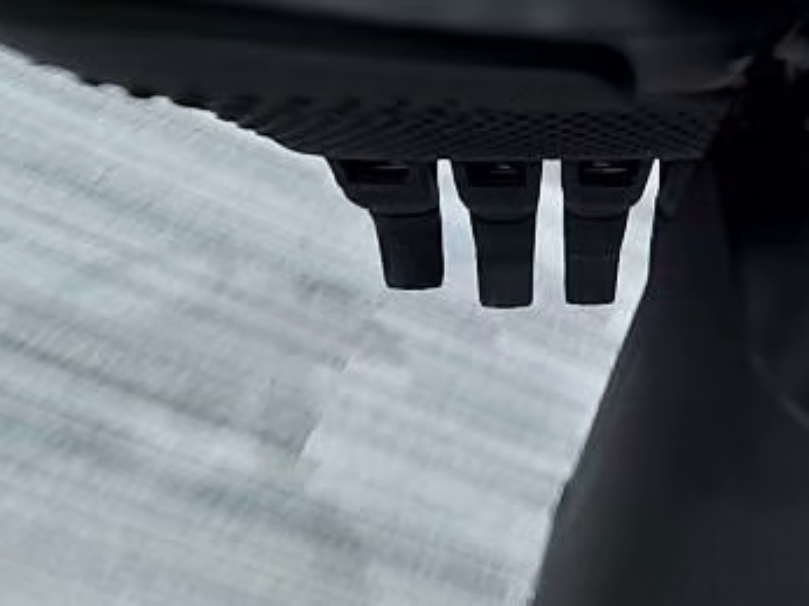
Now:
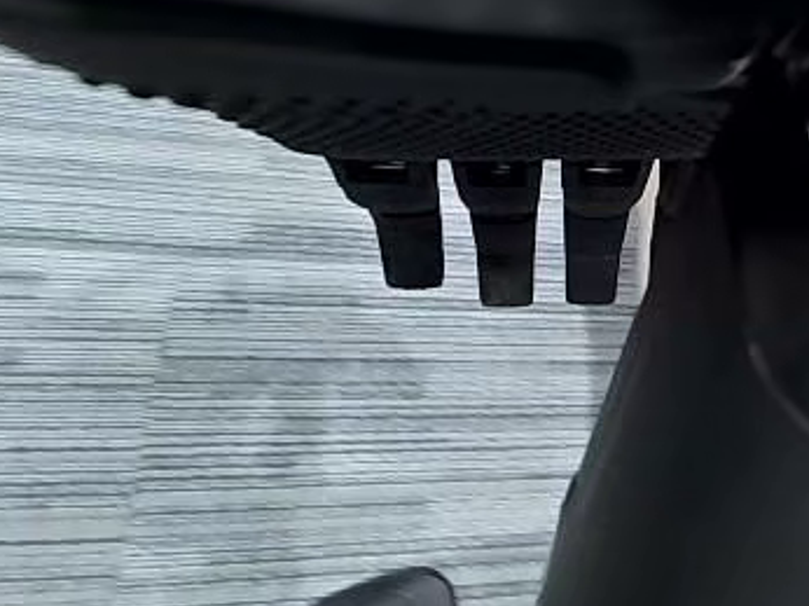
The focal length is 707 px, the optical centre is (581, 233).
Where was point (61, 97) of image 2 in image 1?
out of view
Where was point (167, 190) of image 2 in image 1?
hidden
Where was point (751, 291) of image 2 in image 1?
on the gripper
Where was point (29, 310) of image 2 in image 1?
hidden
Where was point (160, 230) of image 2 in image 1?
hidden
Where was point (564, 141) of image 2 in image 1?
on the gripper
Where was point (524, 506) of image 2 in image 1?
hidden
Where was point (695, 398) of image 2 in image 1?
on the gripper
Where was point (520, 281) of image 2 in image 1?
on the gripper
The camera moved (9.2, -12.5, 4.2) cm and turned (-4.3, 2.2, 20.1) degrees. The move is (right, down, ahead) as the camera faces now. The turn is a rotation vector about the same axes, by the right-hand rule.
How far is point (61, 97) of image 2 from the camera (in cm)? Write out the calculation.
In image 1: out of view, so can't triangulate
Estimated depth ≈ 64.4 cm
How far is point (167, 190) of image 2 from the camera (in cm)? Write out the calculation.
In image 1: hidden, so can't triangulate
Estimated depth ≈ 63.8 cm
